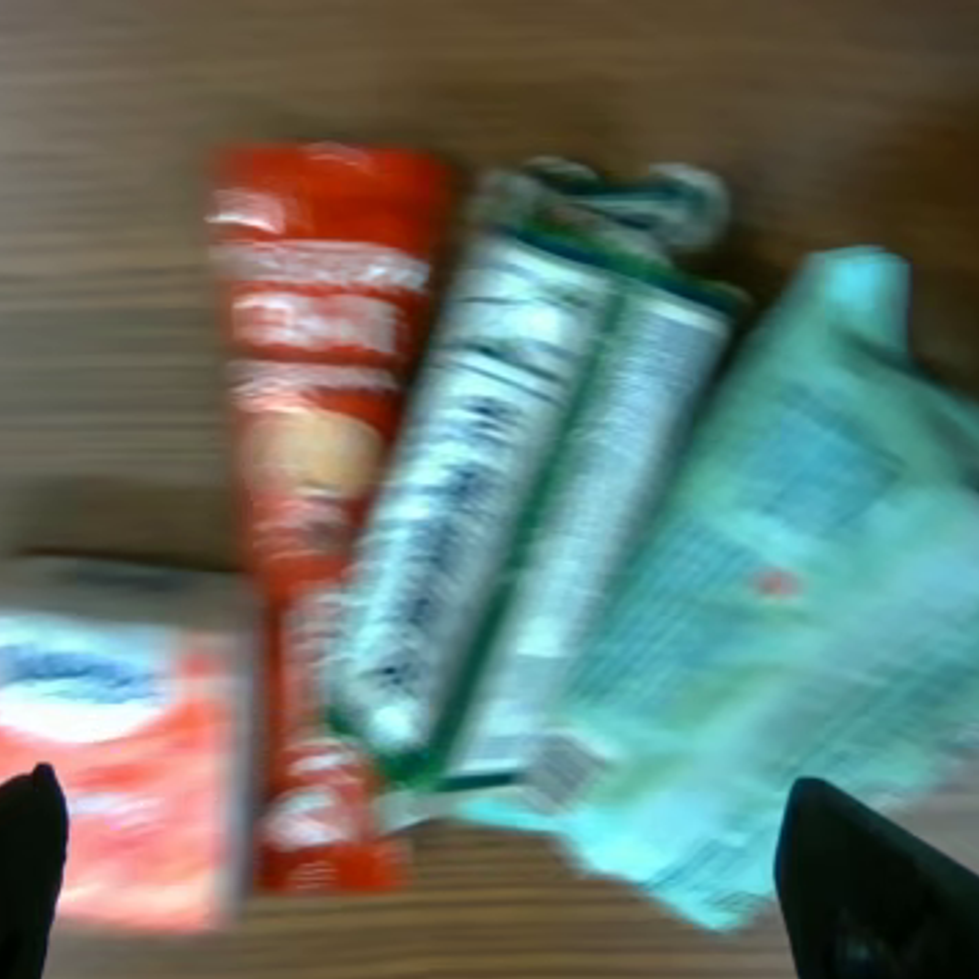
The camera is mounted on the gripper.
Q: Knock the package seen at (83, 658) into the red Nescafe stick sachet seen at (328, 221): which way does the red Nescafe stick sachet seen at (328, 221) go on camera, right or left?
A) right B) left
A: A
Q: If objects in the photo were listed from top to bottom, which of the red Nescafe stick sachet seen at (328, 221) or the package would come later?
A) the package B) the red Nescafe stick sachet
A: A
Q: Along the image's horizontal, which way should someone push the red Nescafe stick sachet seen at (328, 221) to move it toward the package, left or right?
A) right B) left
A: B
